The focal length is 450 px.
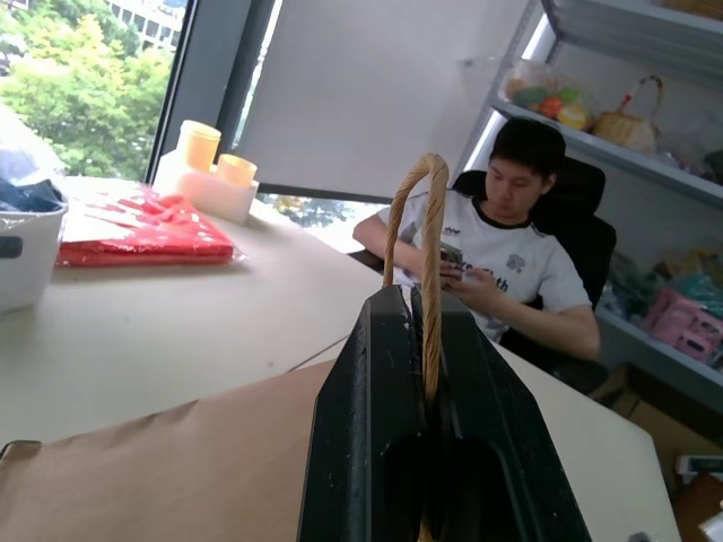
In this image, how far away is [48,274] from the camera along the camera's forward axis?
344 mm

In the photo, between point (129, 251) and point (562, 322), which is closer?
point (129, 251)

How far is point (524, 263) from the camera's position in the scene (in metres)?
1.113

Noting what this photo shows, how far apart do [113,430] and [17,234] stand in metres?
0.156

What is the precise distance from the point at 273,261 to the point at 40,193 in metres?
0.328

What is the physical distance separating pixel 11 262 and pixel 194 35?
80.3cm

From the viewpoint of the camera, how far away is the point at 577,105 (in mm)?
1389

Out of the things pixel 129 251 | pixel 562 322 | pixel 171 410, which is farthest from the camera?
pixel 562 322

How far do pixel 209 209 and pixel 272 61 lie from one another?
0.472 m

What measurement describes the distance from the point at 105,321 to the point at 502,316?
86.0 centimetres

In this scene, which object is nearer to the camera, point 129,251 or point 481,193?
point 129,251

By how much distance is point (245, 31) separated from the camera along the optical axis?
0.906 meters

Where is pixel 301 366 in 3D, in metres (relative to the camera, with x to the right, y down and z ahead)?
(-0.060, 0.093, 0.437)

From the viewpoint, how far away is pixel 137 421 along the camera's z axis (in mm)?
278

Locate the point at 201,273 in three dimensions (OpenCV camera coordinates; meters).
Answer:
(-0.188, 0.003, 0.519)

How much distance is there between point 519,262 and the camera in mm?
1114

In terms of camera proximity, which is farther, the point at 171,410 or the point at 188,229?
the point at 188,229

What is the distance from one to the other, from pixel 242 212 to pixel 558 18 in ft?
4.390

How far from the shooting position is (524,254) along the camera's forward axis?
1.116 metres

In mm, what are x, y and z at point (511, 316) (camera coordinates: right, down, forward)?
(344, 106, 1034)

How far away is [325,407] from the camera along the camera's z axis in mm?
63

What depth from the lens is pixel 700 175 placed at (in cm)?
130.6

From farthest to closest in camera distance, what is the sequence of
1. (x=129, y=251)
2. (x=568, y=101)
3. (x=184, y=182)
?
(x=568, y=101)
(x=184, y=182)
(x=129, y=251)
